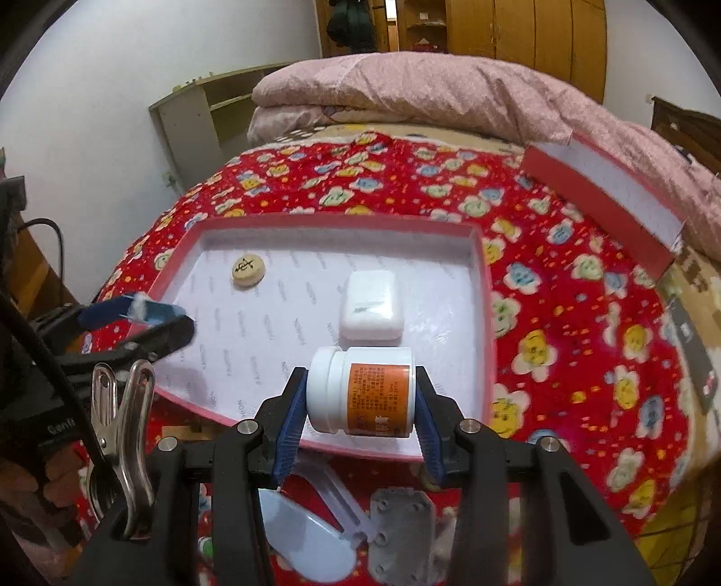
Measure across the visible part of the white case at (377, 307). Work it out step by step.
True size ≈ 4.0 cm
Endpoints: (342, 307), (401, 307)
Size in the image = 401 - 342 = 59 px
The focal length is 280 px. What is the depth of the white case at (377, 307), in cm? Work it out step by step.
Depth = focal length · true size / size in the image = 280 · 4.0 / 59 = 19.0 cm
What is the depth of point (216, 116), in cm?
102.1
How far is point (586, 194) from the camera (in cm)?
25.7
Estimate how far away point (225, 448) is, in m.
0.07
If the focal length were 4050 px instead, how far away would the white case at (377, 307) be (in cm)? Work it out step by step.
Depth = focal length · true size / size in the image = 4050 · 4.0 / 59 = 274.6 cm
